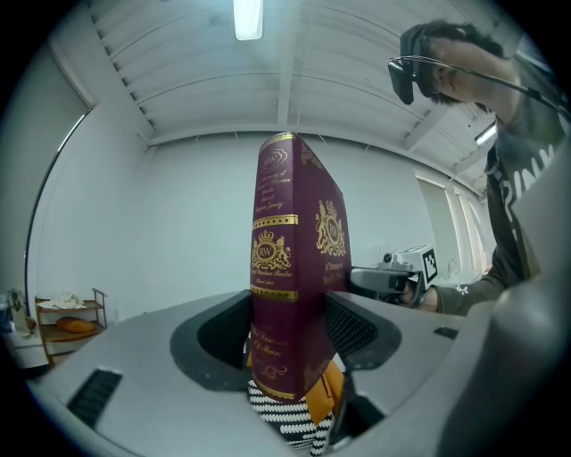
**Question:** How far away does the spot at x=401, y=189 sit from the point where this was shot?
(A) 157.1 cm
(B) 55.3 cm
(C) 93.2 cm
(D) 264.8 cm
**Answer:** A

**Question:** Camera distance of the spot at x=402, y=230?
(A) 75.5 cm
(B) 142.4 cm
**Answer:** B

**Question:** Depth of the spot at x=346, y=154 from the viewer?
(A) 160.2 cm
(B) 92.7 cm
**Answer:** A

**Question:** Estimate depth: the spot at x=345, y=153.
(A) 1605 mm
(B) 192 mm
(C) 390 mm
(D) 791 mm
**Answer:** A

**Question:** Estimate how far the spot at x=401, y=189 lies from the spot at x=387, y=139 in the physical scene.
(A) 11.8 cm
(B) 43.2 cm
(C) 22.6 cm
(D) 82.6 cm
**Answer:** D

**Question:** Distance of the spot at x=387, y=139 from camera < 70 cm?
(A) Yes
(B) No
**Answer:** B

